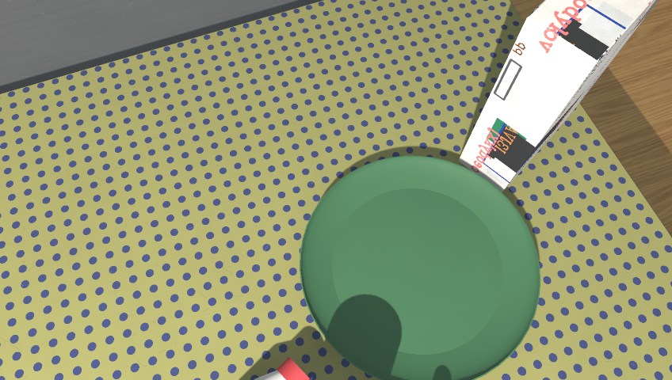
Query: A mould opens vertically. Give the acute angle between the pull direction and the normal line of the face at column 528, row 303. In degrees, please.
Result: 33
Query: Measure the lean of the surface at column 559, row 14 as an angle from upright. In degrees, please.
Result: 90
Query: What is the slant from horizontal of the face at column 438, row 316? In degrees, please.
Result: 0
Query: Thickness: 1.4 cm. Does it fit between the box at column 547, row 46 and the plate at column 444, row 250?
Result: No.
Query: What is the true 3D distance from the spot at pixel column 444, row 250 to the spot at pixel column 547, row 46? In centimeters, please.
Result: 20.1
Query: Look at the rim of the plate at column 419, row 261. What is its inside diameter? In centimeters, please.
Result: 20.3
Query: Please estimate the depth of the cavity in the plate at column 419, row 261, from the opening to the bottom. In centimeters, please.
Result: 1.4
